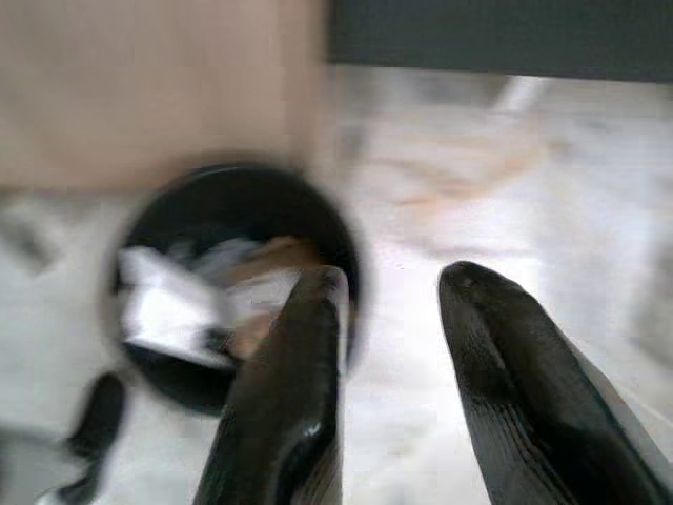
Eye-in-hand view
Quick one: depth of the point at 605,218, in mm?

826

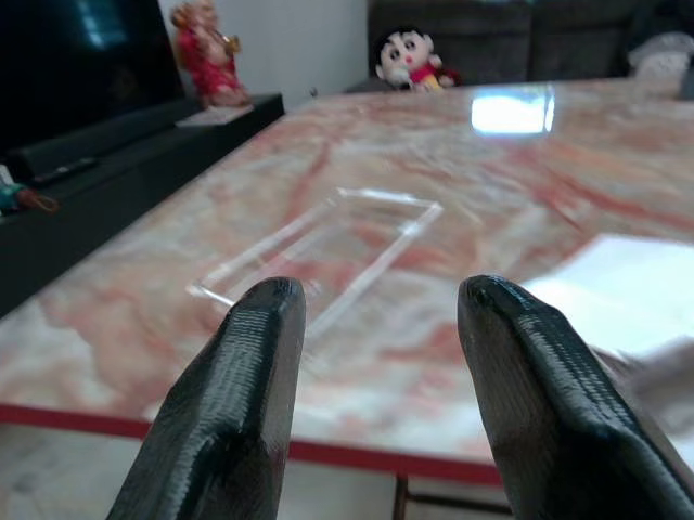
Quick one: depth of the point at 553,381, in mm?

61

